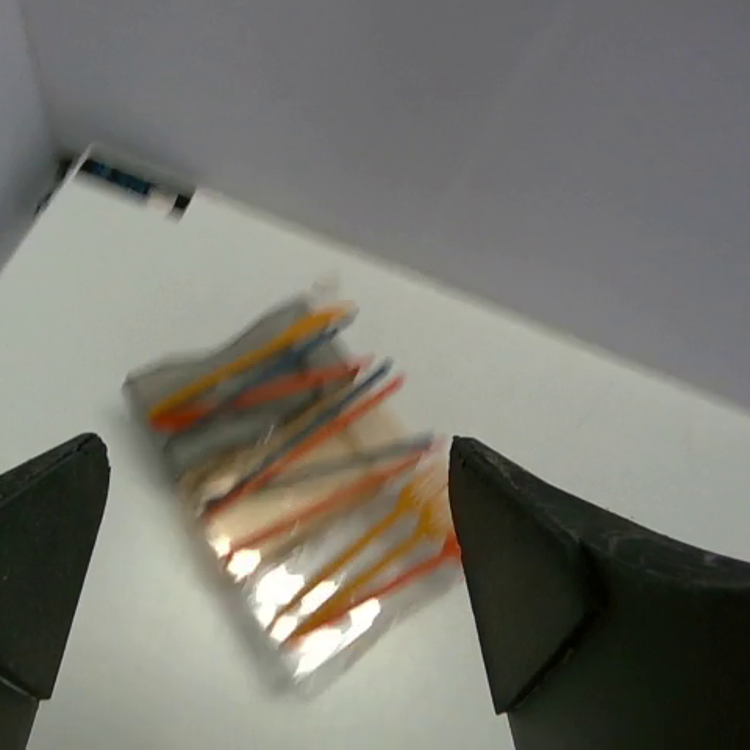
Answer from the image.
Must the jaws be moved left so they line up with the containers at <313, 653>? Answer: no
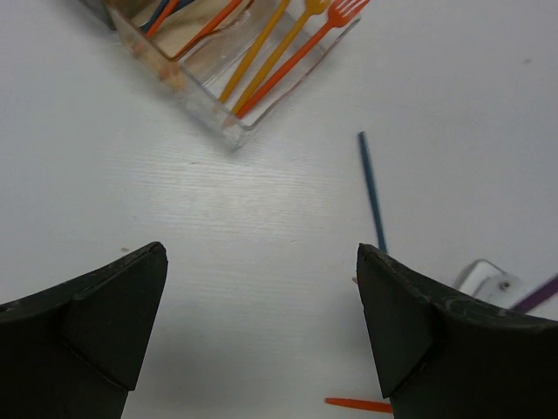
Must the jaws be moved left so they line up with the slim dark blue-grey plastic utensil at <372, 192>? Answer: no
